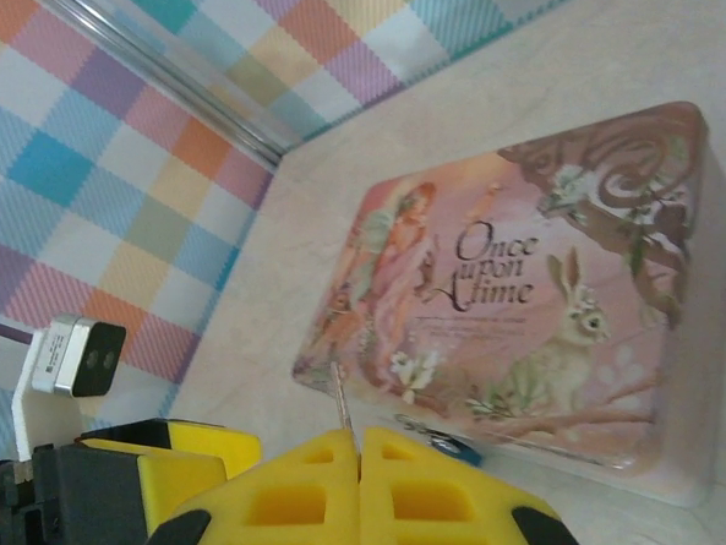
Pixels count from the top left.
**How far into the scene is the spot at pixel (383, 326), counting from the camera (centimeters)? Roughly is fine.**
31cm

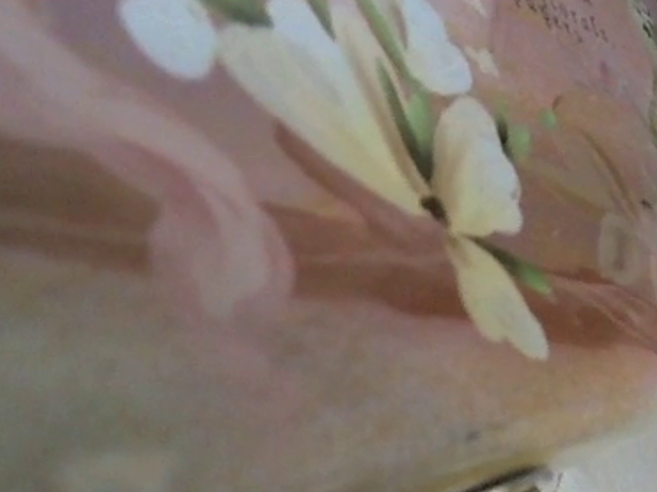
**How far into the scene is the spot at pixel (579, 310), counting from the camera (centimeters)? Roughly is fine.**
6cm

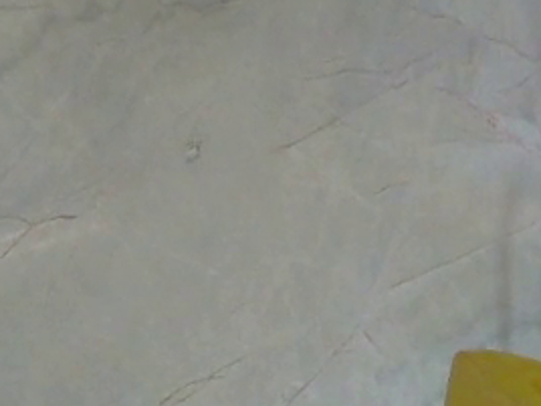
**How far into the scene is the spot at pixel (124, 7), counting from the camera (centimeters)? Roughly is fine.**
18cm

